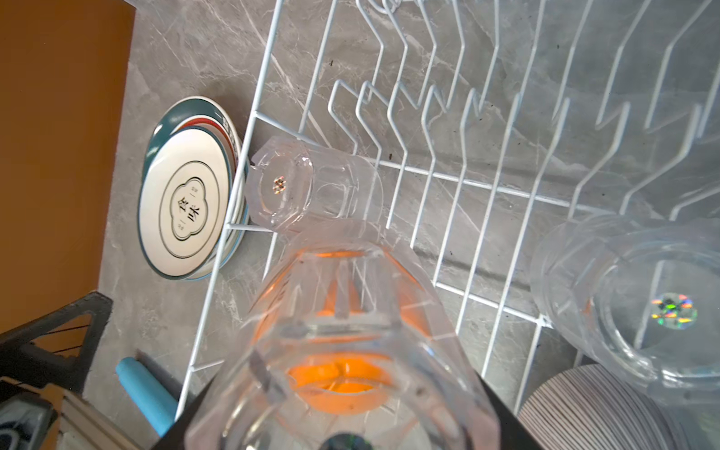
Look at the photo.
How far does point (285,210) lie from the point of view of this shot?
around 21.1 centimeters

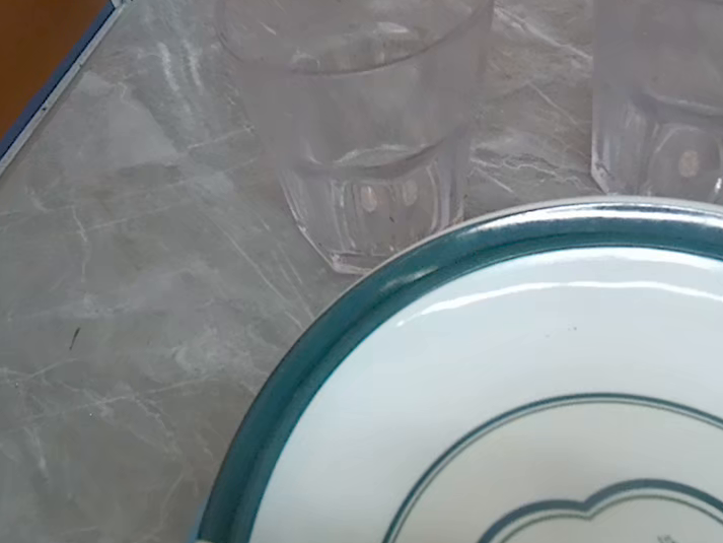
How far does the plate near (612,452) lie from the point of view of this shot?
around 16.9 centimeters

